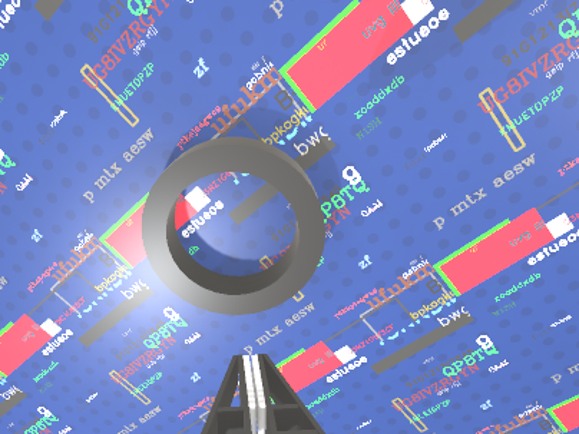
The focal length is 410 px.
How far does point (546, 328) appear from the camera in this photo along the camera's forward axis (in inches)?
11.35

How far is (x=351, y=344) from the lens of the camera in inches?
11.28

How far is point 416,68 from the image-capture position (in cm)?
22.8

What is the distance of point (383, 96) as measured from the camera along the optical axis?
231mm

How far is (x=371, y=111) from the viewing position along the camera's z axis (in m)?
0.233

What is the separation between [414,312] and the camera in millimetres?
280

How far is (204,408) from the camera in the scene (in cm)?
30.3

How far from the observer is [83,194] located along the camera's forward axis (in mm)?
239

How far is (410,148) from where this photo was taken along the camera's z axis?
0.242 m
